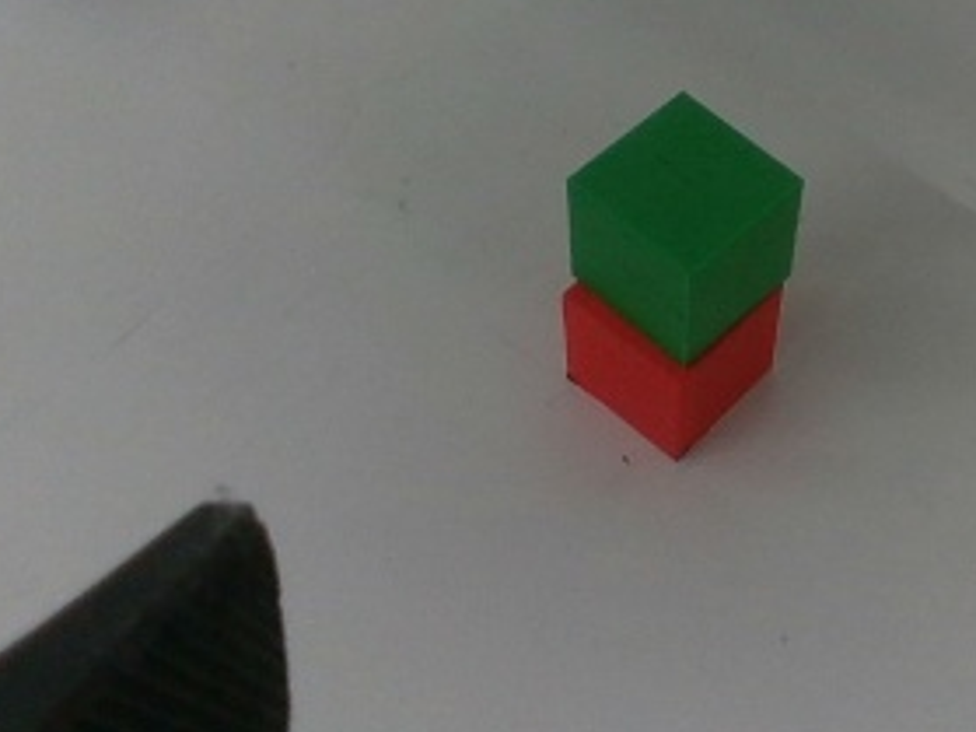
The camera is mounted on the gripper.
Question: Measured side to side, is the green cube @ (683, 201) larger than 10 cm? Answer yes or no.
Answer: no

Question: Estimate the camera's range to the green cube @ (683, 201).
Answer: 17.8 in

